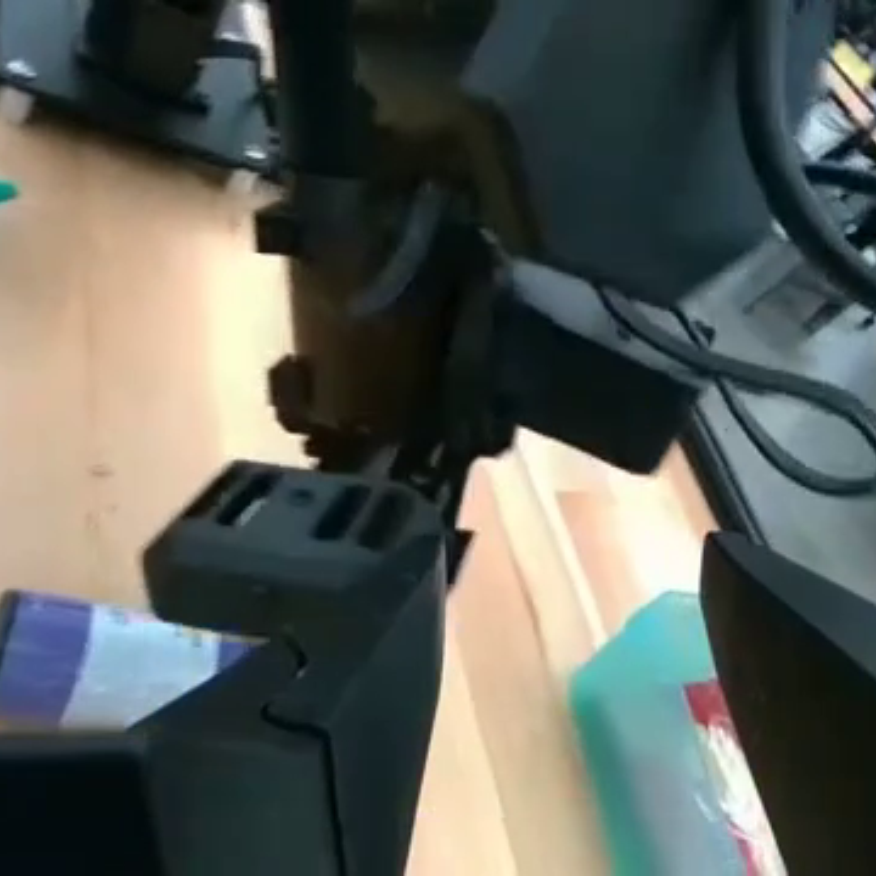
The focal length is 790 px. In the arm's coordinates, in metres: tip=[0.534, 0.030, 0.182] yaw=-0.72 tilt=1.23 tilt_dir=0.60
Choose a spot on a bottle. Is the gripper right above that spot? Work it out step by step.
Bottle: pixel (103, 658)
Spot straight below the gripper: below the picture
Gap right in the picture: about -0.041 m
Gap up in the picture: about 0.049 m
Picture right, in the arm's axes = (cos(yaw), sin(yaw)) = (cos(-0.72), sin(-0.72)) = (0.752, -0.659)
Picture up, in the arm's axes = (-sin(yaw), cos(yaw)) = (0.659, 0.752)
Move = gap right * picture right + gap up * picture up = -0.041 * (0.752, -0.659) + 0.049 * (0.659, 0.752) = (0.001, 0.064) m
New position = tip + move = (0.534, 0.030) + (0.001, 0.064) = (0.535, 0.094) m
Distance to move = sqrt(0.001^2 + 0.064^2) = 0.064 m
Lined up (within 0.02 m)? 0.064 >= 0.02, so no
